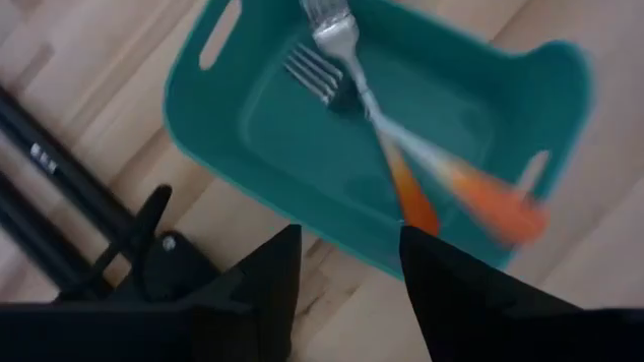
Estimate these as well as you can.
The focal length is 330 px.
Prompt: Report the depth value at the spot at (324, 135).
(A) 534 mm
(B) 249 mm
Response: B

Prompt: Which has the lower depth value, the spot at (348, 75) or the spot at (428, 241)?
(A) the spot at (428, 241)
(B) the spot at (348, 75)
Response: A

Prompt: From this vantage point, how far off is the spot at (390, 203)?
(A) 675 mm
(B) 241 mm
(C) 403 mm
(D) 1131 mm
Response: B

Prompt: Estimate how far from the lens the spot at (617, 279) is.
(A) 226 mm
(B) 469 mm
Response: A

Prompt: Looking at this photo, what's the depth of the spot at (370, 129)?
(A) 128 mm
(B) 246 mm
(C) 67 mm
Response: B

Prompt: Work out how far the spot at (428, 241) is from the spot at (348, 75).
(A) 269 mm
(B) 626 mm
(C) 411 mm
(D) 177 mm
Response: D

Prompt: Compute the depth of the spot at (236, 115) in camera coordinates.
(A) 247 mm
(B) 136 mm
Response: A

Prompt: Please give distance of the spot at (617, 279) from the spot at (236, 115).
(A) 93 mm
(B) 297 mm
(C) 167 mm
Response: B

